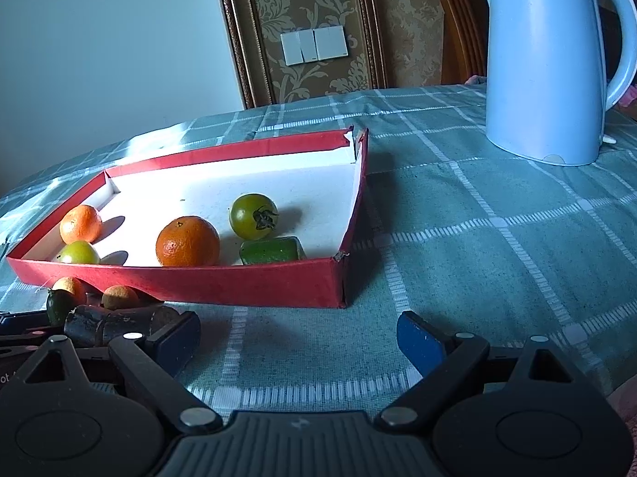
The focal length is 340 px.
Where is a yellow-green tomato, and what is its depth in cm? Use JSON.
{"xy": [252, 216], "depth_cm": 23.0}
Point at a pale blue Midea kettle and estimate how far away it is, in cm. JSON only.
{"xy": [548, 95], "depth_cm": 24.9}
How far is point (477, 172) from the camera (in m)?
0.281
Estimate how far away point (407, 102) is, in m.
0.516
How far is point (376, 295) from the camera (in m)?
0.186
